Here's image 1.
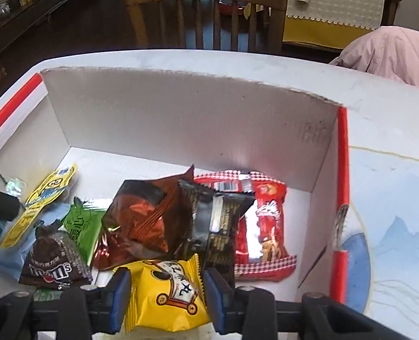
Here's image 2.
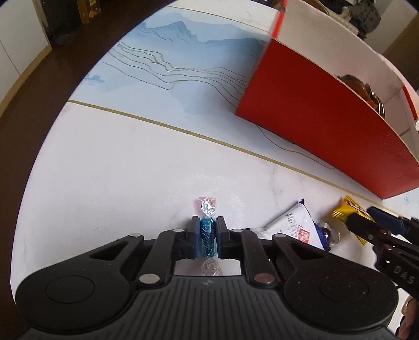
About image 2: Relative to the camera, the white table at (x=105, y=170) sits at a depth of 6.9 inches.
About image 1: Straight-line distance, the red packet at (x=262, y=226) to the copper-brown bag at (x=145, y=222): 3.7 inches.
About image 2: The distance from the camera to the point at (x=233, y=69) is 9.6 inches.
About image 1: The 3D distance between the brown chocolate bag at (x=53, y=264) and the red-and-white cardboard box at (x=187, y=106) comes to 6.6 inches.
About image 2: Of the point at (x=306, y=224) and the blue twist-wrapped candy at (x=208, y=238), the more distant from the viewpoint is the point at (x=306, y=224).
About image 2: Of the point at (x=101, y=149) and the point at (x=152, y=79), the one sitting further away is the point at (x=152, y=79).
